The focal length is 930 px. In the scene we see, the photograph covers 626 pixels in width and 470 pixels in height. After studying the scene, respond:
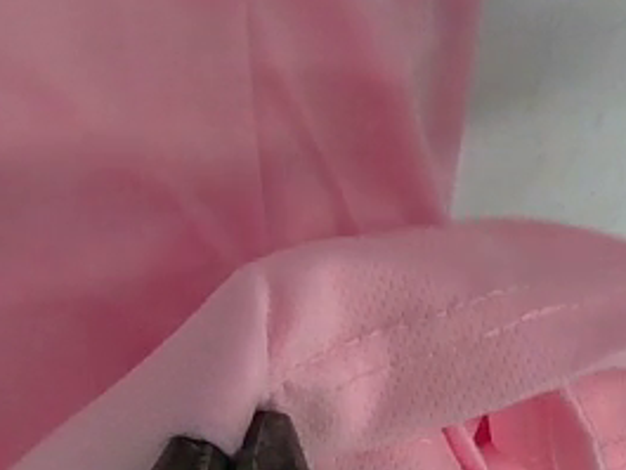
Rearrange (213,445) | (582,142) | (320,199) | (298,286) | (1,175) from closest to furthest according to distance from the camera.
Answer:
(213,445) → (298,286) → (1,175) → (320,199) → (582,142)

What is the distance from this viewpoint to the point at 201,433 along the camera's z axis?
5.07 inches

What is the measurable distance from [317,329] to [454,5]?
186 millimetres

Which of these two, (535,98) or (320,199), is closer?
(320,199)

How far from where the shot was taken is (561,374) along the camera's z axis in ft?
0.550

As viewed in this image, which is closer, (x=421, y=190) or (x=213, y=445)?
(x=213, y=445)

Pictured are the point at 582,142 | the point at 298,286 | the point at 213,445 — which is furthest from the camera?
the point at 582,142

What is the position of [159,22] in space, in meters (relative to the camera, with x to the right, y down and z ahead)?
(-0.040, -0.055, 0.249)

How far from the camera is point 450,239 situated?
0.166m

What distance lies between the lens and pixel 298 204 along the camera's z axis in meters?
0.292

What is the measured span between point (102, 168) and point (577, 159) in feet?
0.644

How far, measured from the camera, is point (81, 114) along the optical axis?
0.803 ft

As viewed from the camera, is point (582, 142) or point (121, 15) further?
point (582, 142)

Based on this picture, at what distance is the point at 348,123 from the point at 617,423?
12.9cm

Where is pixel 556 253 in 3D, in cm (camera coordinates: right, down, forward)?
(4.6, 0.4, 17.6)

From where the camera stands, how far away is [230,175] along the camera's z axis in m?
0.275

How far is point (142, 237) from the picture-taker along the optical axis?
26.4cm

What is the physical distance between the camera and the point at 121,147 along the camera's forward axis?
254mm

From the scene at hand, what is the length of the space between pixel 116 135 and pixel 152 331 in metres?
0.057

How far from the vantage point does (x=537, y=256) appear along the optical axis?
174 millimetres

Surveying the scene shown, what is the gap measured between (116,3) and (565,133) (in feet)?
0.615

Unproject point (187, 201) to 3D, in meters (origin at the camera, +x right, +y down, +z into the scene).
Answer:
(-0.036, -0.009, 0.269)

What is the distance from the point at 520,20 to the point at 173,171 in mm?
137
